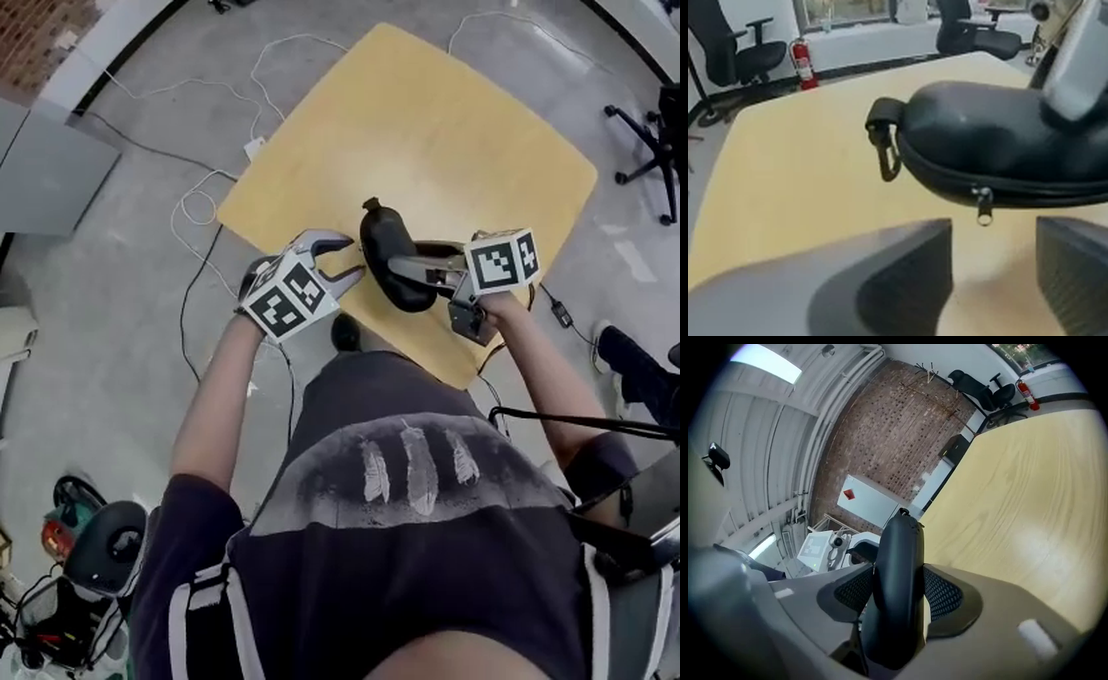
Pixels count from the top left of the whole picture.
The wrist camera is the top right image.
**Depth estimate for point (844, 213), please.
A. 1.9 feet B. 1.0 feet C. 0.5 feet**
B. 1.0 feet

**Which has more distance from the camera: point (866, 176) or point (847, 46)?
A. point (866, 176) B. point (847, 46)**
B. point (847, 46)

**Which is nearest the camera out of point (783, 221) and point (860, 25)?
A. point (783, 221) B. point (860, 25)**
A. point (783, 221)

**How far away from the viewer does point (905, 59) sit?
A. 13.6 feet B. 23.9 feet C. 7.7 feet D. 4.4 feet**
C. 7.7 feet

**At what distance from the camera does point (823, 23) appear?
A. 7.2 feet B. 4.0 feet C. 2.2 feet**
A. 7.2 feet

